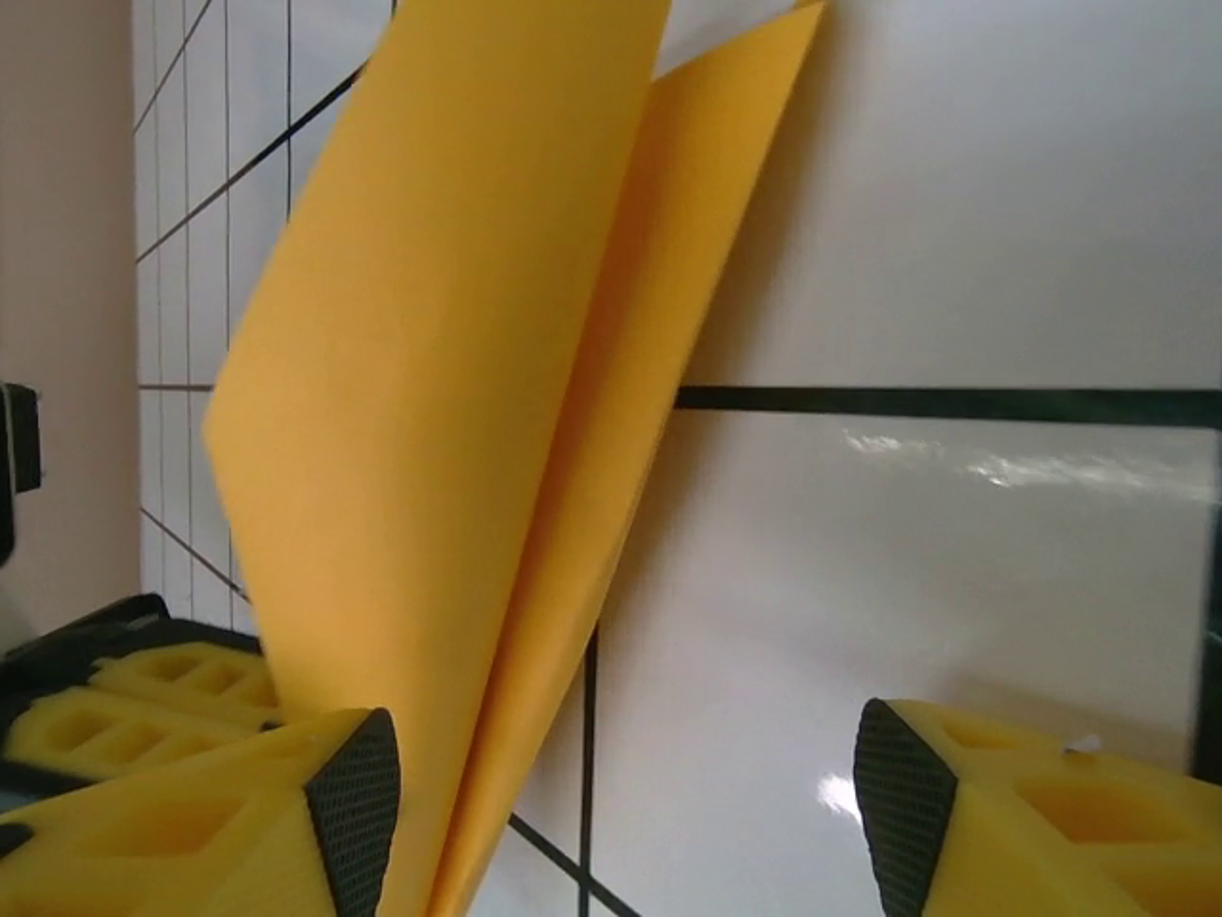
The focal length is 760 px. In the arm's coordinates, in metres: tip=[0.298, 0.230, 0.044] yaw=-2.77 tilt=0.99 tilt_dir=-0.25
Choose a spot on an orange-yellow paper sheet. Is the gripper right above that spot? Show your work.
Orange-yellow paper sheet: pixel (401, 383)
Spot straight below the gripper: (796, 697)
Offset right in the image ~ -0.032 m
Offset up in the image ~ 0.048 m
Image right, in the arm's axes = (cos(yaw), sin(yaw)) = (cos(-2.77), sin(-2.77)) = (-0.932, -0.363)
Image up, in the arm's axes = (-sin(yaw), cos(yaw)) = (0.363, -0.932)
Move = offset right * image right + offset up * image up = -0.032 * (-0.932, -0.363) + 0.048 * (0.363, -0.932) = (0.047, -0.033) m
Target = tip + move = (0.298, 0.230) + (0.047, -0.033) = (0.345, 0.197) m
Length of the move = sqrt(0.047**2 + (-0.033)**2) = 0.057 m
Lined up (within 0.02 m)? 0.057 >= 0.02, so no
